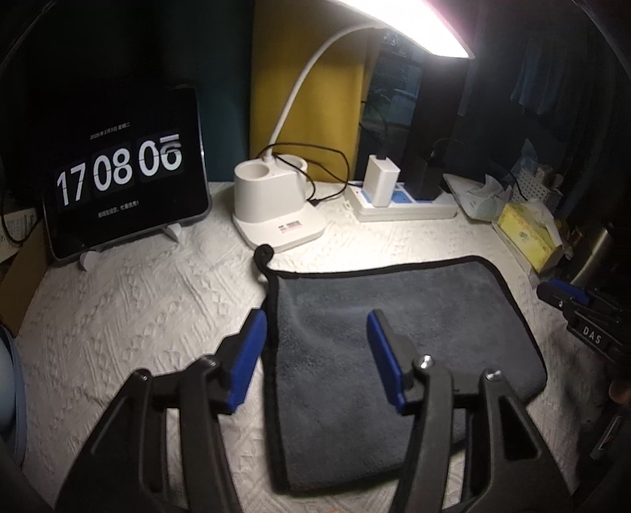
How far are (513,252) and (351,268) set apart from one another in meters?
0.312

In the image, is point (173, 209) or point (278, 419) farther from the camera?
point (173, 209)

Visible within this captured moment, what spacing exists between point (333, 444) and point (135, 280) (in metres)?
0.246

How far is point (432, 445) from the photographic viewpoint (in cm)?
4.1

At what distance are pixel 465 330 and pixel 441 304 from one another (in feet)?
0.130

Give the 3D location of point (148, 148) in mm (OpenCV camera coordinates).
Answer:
(-204, -132, 226)

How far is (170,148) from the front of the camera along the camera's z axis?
0.241 m

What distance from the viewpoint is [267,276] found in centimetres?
22.5

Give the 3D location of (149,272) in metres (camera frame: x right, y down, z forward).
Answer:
(-0.181, 0.020, 0.223)

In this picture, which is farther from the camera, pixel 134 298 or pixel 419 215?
pixel 419 215

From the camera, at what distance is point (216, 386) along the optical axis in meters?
0.068

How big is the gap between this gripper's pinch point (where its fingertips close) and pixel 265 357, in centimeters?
7.8

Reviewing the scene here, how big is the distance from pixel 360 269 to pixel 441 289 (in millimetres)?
96

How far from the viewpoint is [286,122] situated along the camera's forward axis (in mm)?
278

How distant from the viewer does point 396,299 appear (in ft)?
0.751

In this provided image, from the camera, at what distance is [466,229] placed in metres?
0.354

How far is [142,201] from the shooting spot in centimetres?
24.0

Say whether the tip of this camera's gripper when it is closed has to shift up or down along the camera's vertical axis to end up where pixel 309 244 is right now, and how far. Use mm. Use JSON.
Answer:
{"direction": "up", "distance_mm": 47}

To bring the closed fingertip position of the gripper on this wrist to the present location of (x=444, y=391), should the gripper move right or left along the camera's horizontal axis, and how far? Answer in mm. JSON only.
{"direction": "right", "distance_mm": 41}

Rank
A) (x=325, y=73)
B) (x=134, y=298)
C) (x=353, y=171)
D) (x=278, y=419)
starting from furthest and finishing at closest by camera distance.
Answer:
(x=353, y=171), (x=325, y=73), (x=134, y=298), (x=278, y=419)

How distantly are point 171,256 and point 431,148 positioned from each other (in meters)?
0.370

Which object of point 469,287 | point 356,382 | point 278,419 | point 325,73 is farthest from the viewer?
point 469,287

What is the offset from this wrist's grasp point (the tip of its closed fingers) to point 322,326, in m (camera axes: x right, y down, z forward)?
(0.008, 0.025, 0.068)

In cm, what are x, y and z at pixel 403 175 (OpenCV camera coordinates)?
(15.3, -13.4, 37.6)

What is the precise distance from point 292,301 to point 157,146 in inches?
9.76

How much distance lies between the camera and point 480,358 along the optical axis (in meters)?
0.178

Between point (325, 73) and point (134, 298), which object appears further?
point (325, 73)
